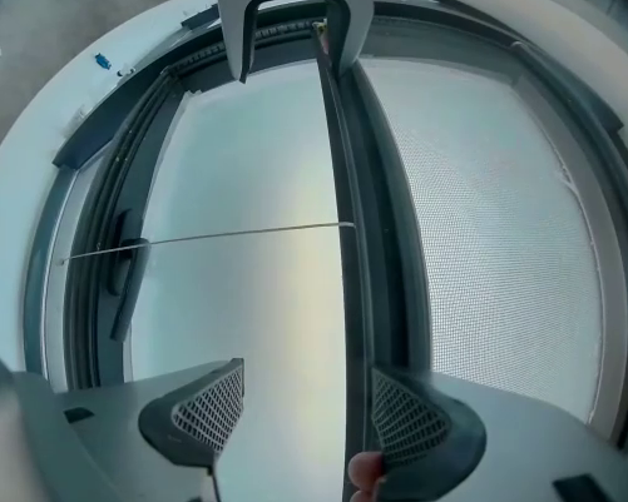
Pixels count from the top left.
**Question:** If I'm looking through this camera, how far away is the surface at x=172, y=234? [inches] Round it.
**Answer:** 8

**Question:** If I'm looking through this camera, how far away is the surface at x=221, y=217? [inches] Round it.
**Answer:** 8

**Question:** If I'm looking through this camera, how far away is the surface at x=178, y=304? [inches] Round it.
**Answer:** 7

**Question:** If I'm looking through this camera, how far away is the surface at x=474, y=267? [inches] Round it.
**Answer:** 6

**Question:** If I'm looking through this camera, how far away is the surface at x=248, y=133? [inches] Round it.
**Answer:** 10

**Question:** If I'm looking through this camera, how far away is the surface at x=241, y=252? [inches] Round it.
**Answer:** 8

